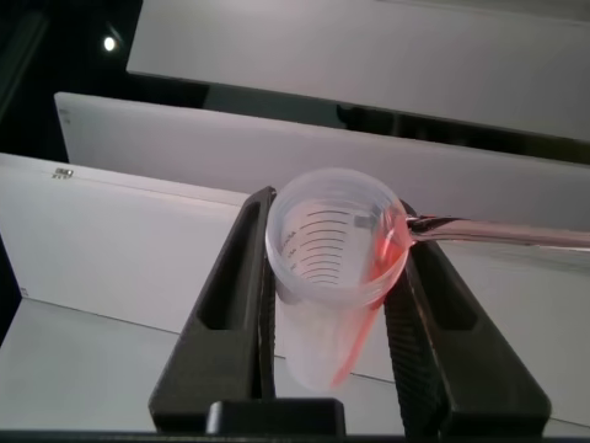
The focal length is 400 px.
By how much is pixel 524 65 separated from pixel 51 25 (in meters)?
2.173

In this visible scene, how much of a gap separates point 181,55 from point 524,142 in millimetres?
1262

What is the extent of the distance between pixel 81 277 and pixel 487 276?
1015 mm

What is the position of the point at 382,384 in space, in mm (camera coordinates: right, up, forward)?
(212, -394, 965)

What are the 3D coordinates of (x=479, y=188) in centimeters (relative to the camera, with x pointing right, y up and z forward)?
(45.4, 8.0, 98.2)

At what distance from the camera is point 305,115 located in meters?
1.453

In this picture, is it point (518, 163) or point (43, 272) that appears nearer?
point (518, 163)

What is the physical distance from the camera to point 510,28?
4.562 ft

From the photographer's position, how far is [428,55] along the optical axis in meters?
1.395

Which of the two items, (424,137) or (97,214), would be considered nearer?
(97,214)

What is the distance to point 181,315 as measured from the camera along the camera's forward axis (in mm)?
1071

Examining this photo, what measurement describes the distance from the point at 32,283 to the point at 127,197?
53.6 cm

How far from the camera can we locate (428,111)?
1376 mm

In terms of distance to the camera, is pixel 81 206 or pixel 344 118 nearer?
pixel 81 206

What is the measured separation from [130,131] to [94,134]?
12.2cm

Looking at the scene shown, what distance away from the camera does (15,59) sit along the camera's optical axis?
1900mm

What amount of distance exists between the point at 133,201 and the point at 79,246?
258 mm

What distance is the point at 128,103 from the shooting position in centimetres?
108.4

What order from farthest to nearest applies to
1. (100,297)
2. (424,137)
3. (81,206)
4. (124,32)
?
(124,32) > (424,137) > (100,297) > (81,206)

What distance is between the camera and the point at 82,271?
107.0 cm

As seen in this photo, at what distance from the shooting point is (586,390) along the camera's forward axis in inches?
33.88

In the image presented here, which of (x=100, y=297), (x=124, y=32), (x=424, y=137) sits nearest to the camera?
(x=100, y=297)

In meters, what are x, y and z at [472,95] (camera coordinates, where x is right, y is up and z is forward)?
(0.611, 0.434, 1.374)
